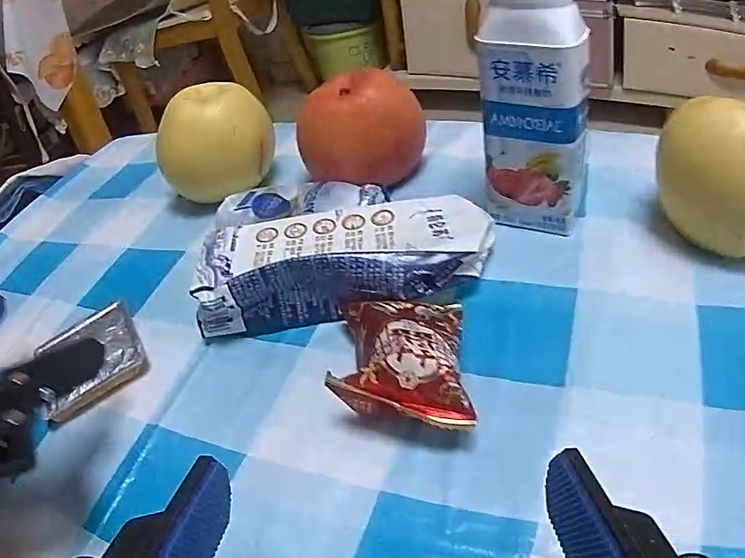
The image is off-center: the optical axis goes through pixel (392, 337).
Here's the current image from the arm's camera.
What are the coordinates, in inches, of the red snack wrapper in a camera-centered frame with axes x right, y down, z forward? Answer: (0.3, 0.6, 7.3)
